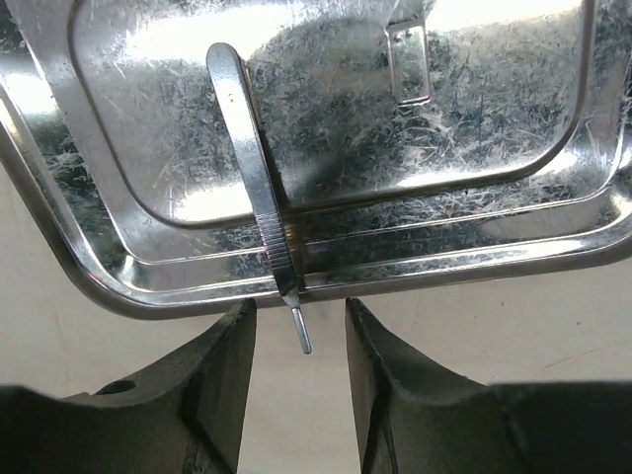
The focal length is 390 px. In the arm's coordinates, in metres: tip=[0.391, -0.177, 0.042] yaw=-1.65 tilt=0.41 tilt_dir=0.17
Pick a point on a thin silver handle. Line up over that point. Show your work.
Thin silver handle: at (252, 183)
Going straight down, the gripper lands at: (306, 281)
Gap right in the image ≈ -0.019 m
Gap up in the image ≈ 0.043 m
Image right, in the arm's axes = (cos(yaw), sin(yaw)) = (cos(-1.65), sin(-1.65)) = (-0.079, -0.997)
Image up, in the arm's axes = (-sin(yaw), cos(yaw)) = (0.997, -0.079)
Move = gap right × image right + gap up × image up = -0.019 × (-0.079, -0.997) + 0.043 × (0.997, -0.079) = (0.044, 0.016) m
New position = tip + move = (0.391, -0.177) + (0.044, 0.016) = (0.435, -0.161) m
Length of the move = √(0.044² + 0.016²) = 0.047 m
Lined up to begin with (within 0.02 m)? 0.047 ≥ 0.02, so no
